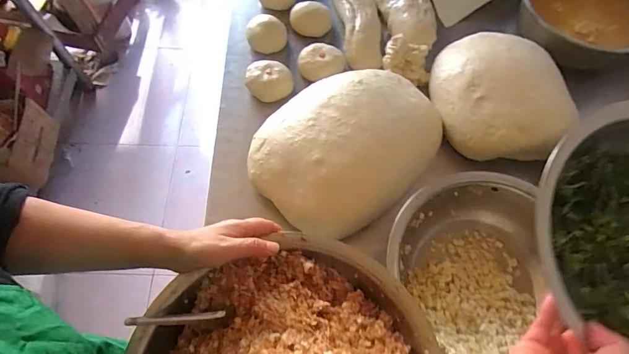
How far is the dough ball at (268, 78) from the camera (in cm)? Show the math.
Endpoints: (244, 81), (293, 81)
True size ~ 8.7 cm
Size in pixels = 293 - 244 = 49 px
Focal length ~ 400 px
Distance = focal length * true size / size in pixels = 400 * 8.7 / 49 = 71.0 cm
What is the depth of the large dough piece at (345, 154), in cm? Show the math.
Endpoints: (280, 213), (411, 82)
True size ~ 28.4 cm
Size in pixels = sqrt((411 - 280)**2 + (213 - 82)**2) = 185 px
Distance = focal length * true size / size in pixels = 400 * 28.4 / 185 = 61.4 cm
